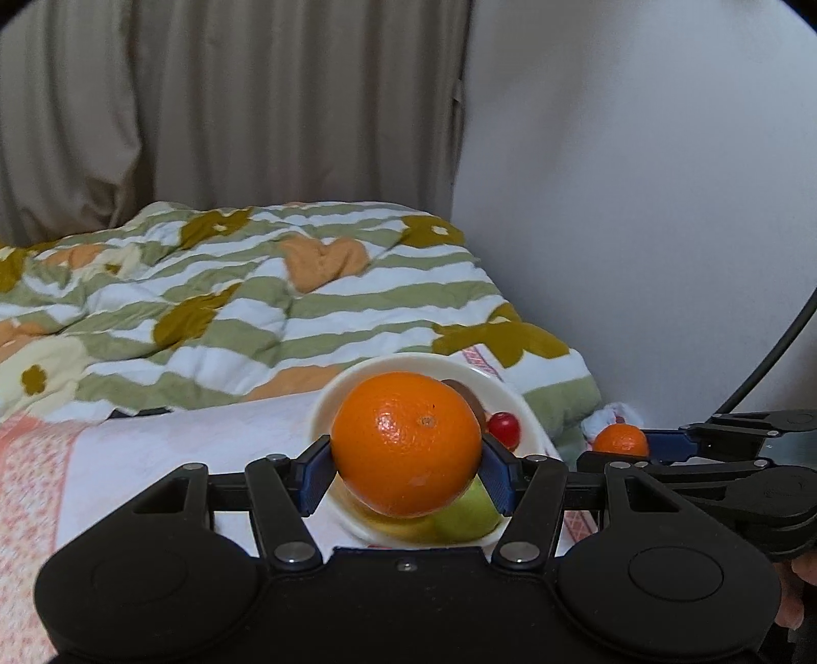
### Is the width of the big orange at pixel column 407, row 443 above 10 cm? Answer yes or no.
No.

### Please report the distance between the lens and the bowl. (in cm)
24.8 cm.

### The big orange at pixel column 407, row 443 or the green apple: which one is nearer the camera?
The big orange.

